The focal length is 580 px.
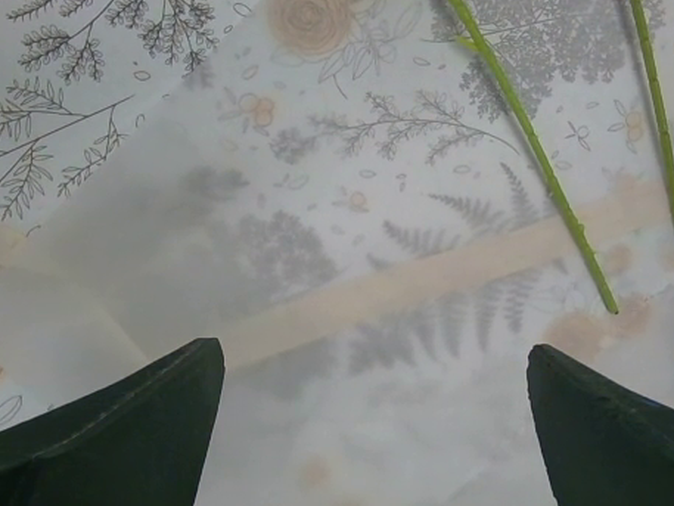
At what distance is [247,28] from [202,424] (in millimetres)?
206

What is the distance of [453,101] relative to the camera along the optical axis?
0.991ft

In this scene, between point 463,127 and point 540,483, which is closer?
point 463,127

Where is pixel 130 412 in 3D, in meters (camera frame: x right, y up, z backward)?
(-0.034, -0.027, -0.097)

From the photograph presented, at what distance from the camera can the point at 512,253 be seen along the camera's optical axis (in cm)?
32.4

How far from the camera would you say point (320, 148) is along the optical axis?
0.979ft

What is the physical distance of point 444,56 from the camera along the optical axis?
0.973 ft

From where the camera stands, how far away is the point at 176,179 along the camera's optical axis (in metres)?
0.292

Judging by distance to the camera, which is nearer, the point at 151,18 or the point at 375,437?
the point at 151,18

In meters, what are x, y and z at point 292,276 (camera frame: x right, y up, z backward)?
(-0.023, -0.013, -0.310)

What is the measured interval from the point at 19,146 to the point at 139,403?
0.224 meters

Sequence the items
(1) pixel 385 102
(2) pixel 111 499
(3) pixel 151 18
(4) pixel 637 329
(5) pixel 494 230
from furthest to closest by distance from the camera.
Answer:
(4) pixel 637 329 > (5) pixel 494 230 > (1) pixel 385 102 > (3) pixel 151 18 > (2) pixel 111 499

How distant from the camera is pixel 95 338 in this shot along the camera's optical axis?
11.91 inches

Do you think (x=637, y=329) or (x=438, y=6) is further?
(x=637, y=329)

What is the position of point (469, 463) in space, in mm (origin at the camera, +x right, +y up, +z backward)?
(83, -131, -349)

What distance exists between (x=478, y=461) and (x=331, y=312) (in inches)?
5.41

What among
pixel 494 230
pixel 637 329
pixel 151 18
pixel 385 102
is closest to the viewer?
pixel 151 18

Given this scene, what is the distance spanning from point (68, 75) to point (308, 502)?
260 millimetres

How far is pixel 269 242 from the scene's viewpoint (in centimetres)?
30.4

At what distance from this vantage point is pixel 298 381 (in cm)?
32.2

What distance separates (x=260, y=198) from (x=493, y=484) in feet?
0.753

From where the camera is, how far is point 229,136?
0.291m

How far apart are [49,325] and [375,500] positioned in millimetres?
209
